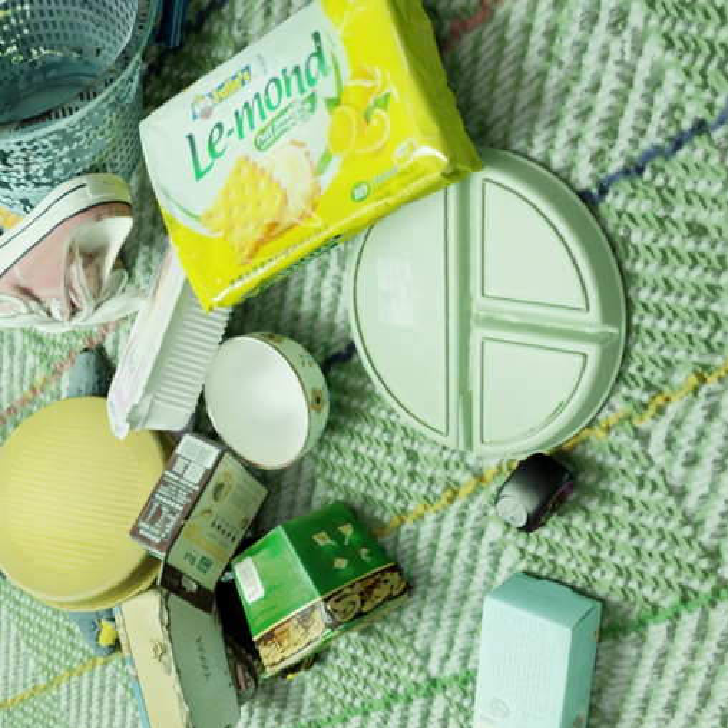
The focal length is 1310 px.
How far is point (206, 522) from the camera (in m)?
1.090
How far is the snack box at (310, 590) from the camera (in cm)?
110.7
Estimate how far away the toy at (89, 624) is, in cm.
130.9
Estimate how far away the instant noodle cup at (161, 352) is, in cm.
108.9
